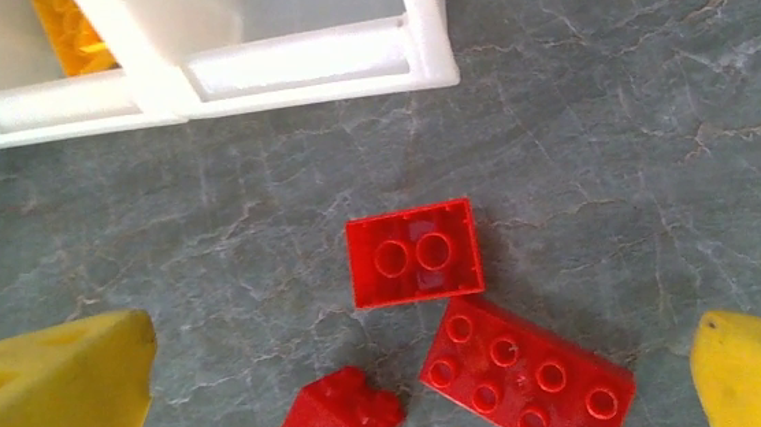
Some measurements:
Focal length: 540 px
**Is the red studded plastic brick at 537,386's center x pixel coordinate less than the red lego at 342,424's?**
no

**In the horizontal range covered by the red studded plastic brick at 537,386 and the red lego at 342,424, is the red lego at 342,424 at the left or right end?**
left

